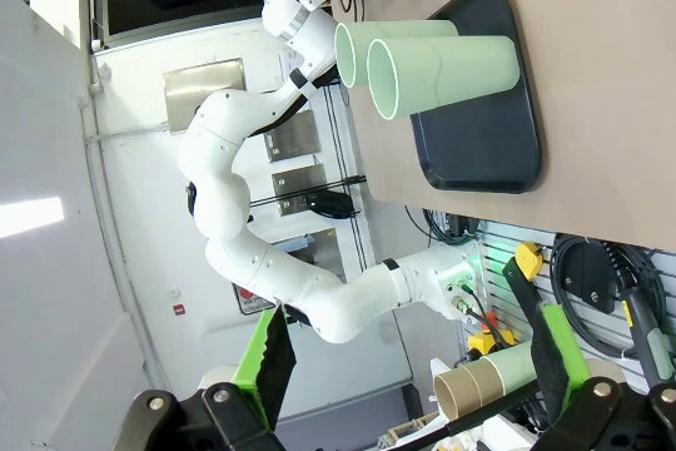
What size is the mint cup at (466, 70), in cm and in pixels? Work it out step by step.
Real size ≈ 17.2 cm
Edge pixels: (368, 81), (519, 65)
Size in the image = √((519 − 368)² + (81 − 65)²) = 152 px
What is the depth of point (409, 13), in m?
0.730
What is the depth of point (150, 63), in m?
3.847
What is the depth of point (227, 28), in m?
4.086
